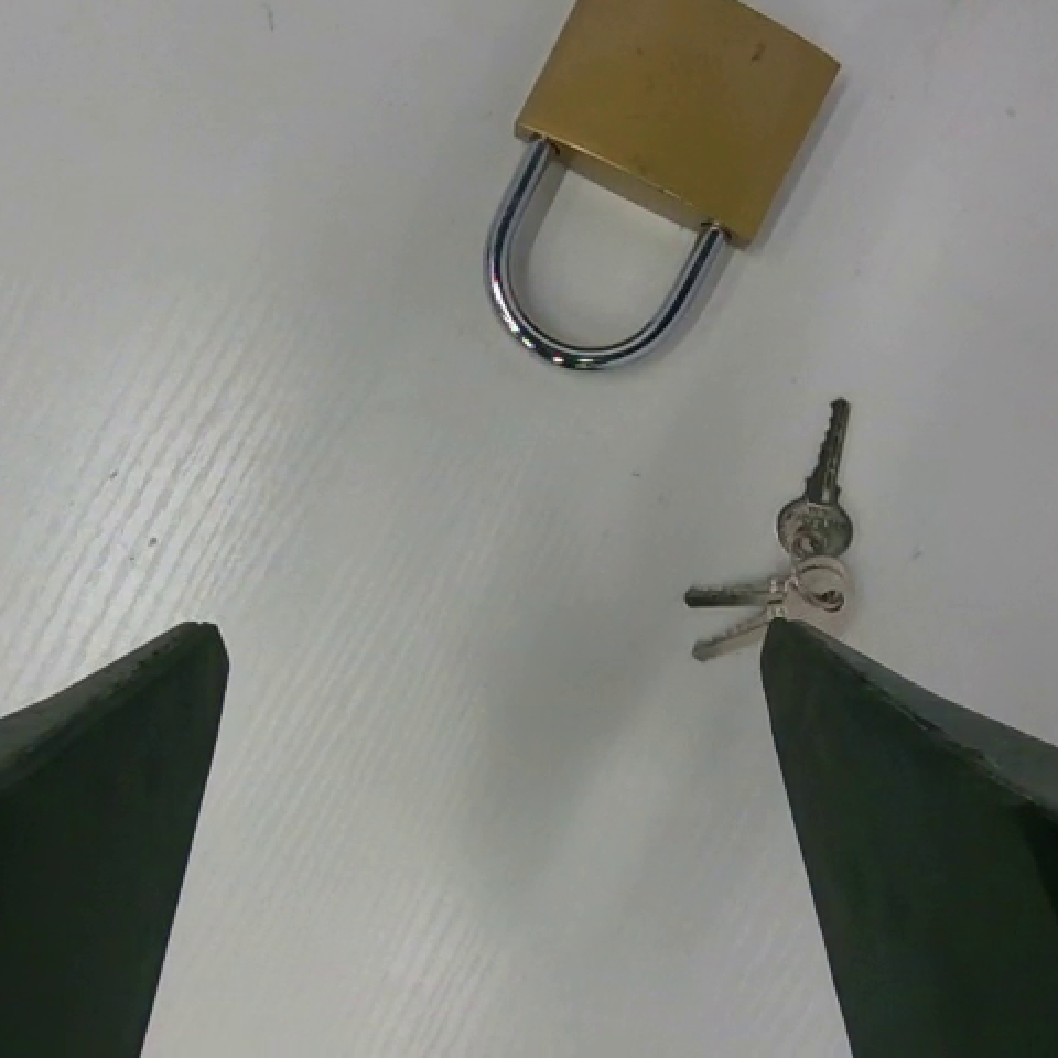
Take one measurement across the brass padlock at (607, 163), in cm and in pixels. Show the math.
Real span ~ 6.6 cm
Edge pixels: (518, 120), (755, 235)
Span in pixels = sqrt((755 - 518)**2 + (235 - 120)**2) = 263 px
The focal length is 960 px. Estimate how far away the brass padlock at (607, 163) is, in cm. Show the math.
Distance = focal length * real span / span in pixels = 960 * 6.6 / 263 = 24.1 cm
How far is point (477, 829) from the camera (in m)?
0.252
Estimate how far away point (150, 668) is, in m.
0.119
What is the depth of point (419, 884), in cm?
25.2
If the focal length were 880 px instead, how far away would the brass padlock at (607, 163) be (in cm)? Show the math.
Distance = focal length * real span / span in pixels = 880 * 6.6 / 263 = 22.1 cm
